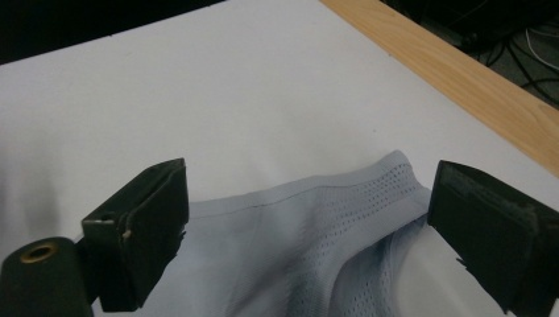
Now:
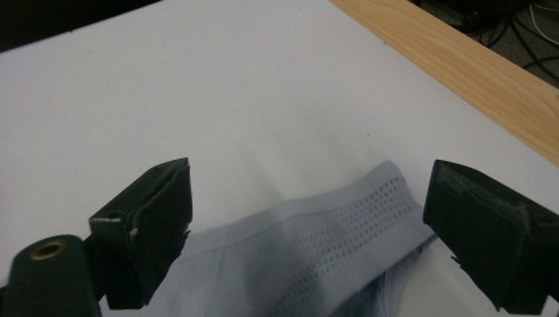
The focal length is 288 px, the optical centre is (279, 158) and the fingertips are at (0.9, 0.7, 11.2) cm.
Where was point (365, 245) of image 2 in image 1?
[376, 212]
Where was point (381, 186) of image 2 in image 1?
[391, 170]
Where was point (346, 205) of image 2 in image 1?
[360, 184]
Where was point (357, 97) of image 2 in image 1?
[365, 99]
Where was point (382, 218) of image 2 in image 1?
[391, 193]
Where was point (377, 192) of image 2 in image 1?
[388, 174]
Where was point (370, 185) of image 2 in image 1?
[382, 169]
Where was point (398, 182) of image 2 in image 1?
[405, 167]
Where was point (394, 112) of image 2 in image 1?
[399, 113]
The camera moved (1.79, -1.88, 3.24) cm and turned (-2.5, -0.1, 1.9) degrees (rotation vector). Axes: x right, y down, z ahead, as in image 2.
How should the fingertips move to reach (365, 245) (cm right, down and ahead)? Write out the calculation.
Match in image 1: (376, 212)
Lens distortion: small
Corrected for the turn = (376, 212) rotated by (2.5, 0.1, -1.9) degrees = (377, 196)
Disparity in y = 196 - 245 = -49 px
Pixels from centre = 196 - 158 = 38 px
Depth = (focal length × move down - pixels from centre × move ahead) / disparity = (288 × (-1.88) - 38 × 3.24) / (-49) = (-541.44 - 123.12) / (-49) = -664.56 / (-49) = 13.6 cm
Right of the camera = (x - centre x) × depth / focal length = (365 - 279) × 13.6 / 288 = 4.1 cm
Down from the camera = (y - centre y) × depth / focal length = (245 - 158) × 13.6 / 288 = 4.1 cm
Offset = (right, down, depth) - fingertips = (4.1, 4.1, 13.6) - (0.9, 0.7, 11.2) = (3.2, 3.4, 2.4) cm
Between the fingers? no
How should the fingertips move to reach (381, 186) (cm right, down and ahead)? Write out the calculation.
Match in image 1: (391, 170)
Lens distortion: small
Corrected for the turn = (391, 170) rotated by (2.5, 0.1, -1.9) degrees = (392, 154)
Disparity in y = 154 - 186 = -32 px
Pixels from centre = 154 - 158 = -4 px
Depth = (focal length × move down - pixels from centre × move ahead) / disparity = (288 × (-1.88) - (-4) × 3.24) / (-32) = (-541.44 - (-12.96)) / (-32) = -528.48 / (-32) = 16.5 cm
Right of the camera = (x - centre x) × depth / focal length = (381 - 279) × 16.5 / 288 = 5.8 cm
Down from the camera = (y - centre y) × depth / focal length = (186 - 158) × 16.5 / 288 = 1.6 cm
Offset = (right, down, depth) - fingertips = (5.8, 1.6, 16.5) - (0.9, 0.7, 11.2) = (4.9, 0.9, 5.3) cm
Between the fingers? no
